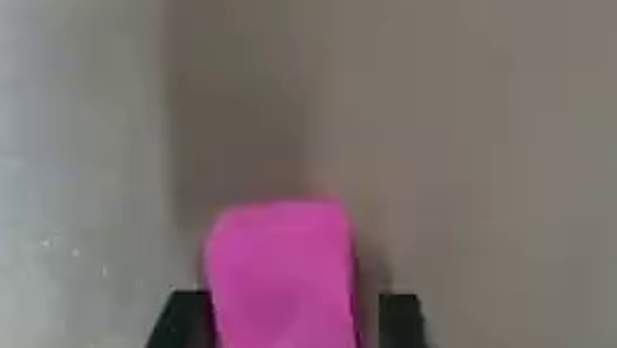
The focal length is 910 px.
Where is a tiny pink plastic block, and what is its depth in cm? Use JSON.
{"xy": [281, 267], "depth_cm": 14.8}
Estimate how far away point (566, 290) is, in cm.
16.0
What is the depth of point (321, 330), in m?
0.149
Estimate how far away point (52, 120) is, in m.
0.159
